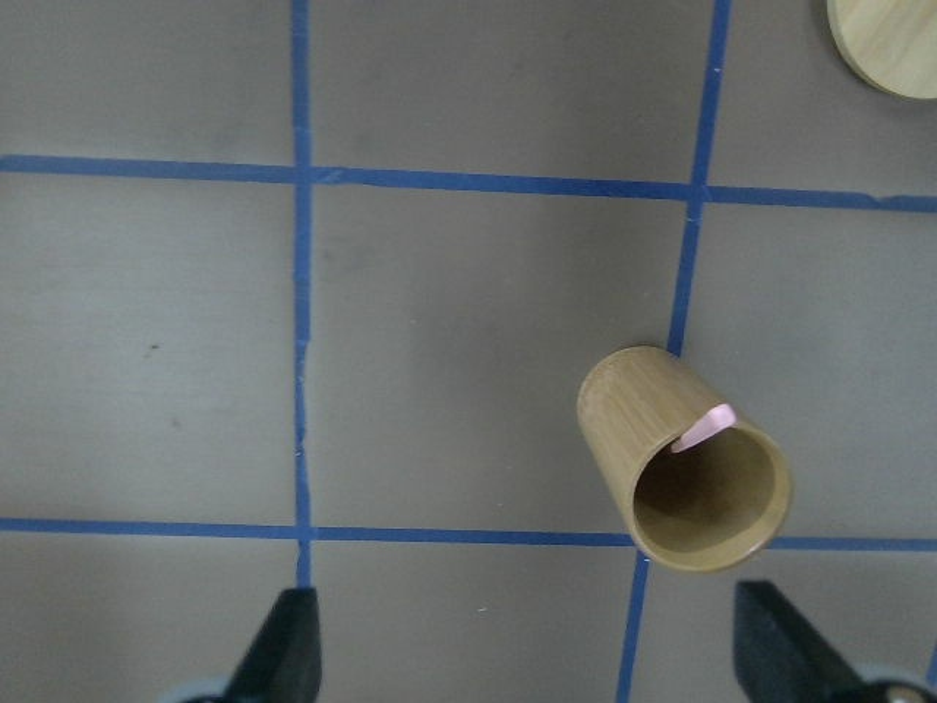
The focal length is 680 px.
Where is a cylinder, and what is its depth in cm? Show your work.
Location: (646, 391)
Edges: (583, 384), (764, 545)
Size in the image = √((764 − 583)² + (545 − 384)²) = 242 px
Physical size ≈ 12.8 cm
Depth = focal length × physical size / size in the image = 680 × 12.8 / 242 = 36.0 cm
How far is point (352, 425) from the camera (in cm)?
42.2
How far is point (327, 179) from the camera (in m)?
0.378
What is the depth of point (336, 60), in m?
0.360
